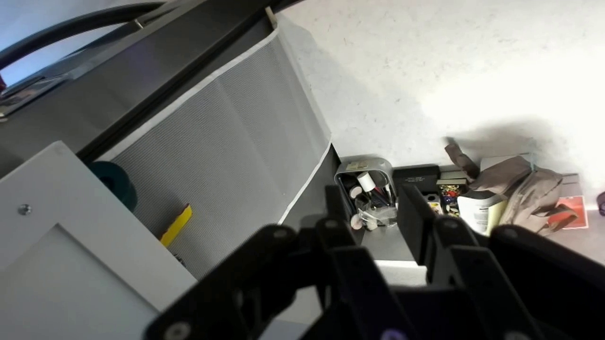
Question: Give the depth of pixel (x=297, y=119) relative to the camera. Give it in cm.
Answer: 76 cm, roughly.

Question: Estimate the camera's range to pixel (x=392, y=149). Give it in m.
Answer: I'd say 0.90 m.

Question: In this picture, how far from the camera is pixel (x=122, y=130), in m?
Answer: The depth is 0.46 m.

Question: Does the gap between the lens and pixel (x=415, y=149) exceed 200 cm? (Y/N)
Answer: N

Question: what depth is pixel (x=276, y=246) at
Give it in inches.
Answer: Depth: 4 in.

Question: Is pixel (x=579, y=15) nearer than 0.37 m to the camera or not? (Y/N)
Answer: N

